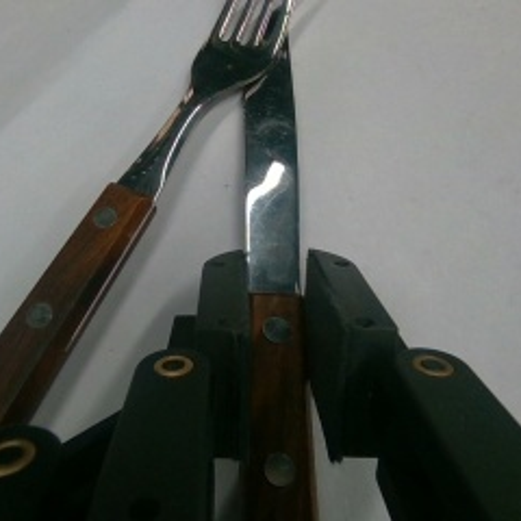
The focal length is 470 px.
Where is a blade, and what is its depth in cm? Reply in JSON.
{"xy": [272, 187], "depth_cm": 11.5}
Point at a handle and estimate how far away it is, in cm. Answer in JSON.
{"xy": [1, 396], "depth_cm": 7.8}
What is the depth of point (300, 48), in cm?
15.2
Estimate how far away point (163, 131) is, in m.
0.14
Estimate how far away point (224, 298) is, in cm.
8.1
